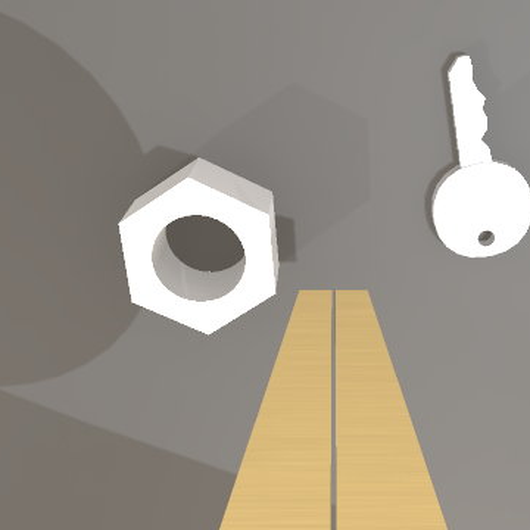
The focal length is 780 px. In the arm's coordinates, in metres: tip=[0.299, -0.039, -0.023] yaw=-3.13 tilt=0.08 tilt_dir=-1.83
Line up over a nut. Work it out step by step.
Nut: at (189, 284)
Where the gripper would land: (330, 256)
Offset right in the picture ≈ -0.033 m
Offset up in the picture ≈ -0.004 m
Picture right, in the arm's axes = (cos(yaw), sin(yaw)) = (cos(-3.13), sin(-3.13)) = (-1.000, -0.012)
Picture up, in the arm's axes = (-sin(yaw), cos(yaw)) = (0.012, -1.000)
Move = offset right × picture right + offset up × picture up = -0.033 × (-1.000, -0.012) + (-0.004) × (0.012, -1.000) = (0.033, 0.004) m
Goal = tip + move = (0.299, -0.039) + (0.033, 0.004) = (0.332, -0.035) m
Distance to move = √(0.033² + 0.004²) = 0.033 m
Lined up before the move (within 0.02 m)? 0.033 ≥ 0.02, so no
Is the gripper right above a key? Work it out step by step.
Key: at (477, 181)
Where the gripper would land: (330, 256)
Offset right in the picture ≈ 0.034 m
Offset up in the picture ≈ 0.020 m
Picture right, in the arm's axes = (cos(yaw), sin(yaw)) = (cos(-3.13), sin(-3.13)) = (-1.000, -0.012)
Picture up, in the arm's axes = (-sin(yaw), cos(yaw)) = (0.012, -1.000)
Move = offset right × picture right + offset up × picture up = 0.034 × (-1.000, -0.012) + 0.020 × (0.012, -1.000) = (-0.034, -0.020) m
Goal = tip + move = (0.299, -0.039) + (-0.034, -0.020) = (0.265, -0.059) m
Distance to move = √((-0.034)² + (-0.020)²) = 0.039 m
Lined up (within 0.02 m)? 0.039 ≥ 0.02, so no
